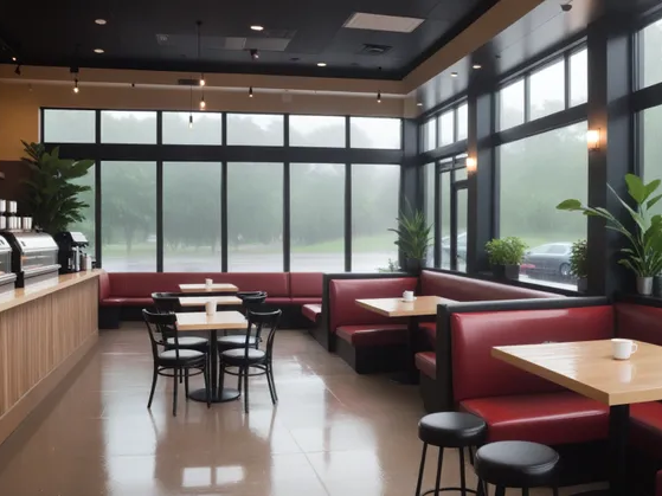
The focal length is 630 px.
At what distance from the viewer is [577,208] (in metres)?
4.64

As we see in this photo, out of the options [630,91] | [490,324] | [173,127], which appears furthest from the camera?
[173,127]

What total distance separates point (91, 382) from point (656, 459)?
16.0 feet

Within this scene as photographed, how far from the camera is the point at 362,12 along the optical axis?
6567 mm

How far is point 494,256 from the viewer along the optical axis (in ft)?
22.3

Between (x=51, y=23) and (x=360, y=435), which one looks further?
(x=51, y=23)

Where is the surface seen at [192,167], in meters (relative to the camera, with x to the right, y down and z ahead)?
(-2.16, -1.26, 9.88)

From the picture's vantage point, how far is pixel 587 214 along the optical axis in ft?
16.1

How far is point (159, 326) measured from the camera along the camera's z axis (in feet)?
17.2

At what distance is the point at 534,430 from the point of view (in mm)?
3549

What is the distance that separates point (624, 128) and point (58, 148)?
726 cm

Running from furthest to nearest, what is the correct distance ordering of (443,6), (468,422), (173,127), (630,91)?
(173,127) → (443,6) → (630,91) → (468,422)

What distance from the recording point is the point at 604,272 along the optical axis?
4.91m

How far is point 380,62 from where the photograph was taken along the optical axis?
28.6ft

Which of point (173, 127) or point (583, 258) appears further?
point (173, 127)

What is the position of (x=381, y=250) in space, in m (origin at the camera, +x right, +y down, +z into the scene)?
(0.85, 0.04, 10.39)

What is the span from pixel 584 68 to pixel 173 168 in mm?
6293

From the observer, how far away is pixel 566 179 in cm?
617

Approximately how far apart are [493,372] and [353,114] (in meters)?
6.58

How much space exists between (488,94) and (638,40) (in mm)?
2582

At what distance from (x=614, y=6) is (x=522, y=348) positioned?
10.1ft

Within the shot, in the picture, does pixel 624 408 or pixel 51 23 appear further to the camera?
pixel 51 23

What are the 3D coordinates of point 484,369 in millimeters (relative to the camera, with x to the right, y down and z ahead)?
(1014, 803, 4099)
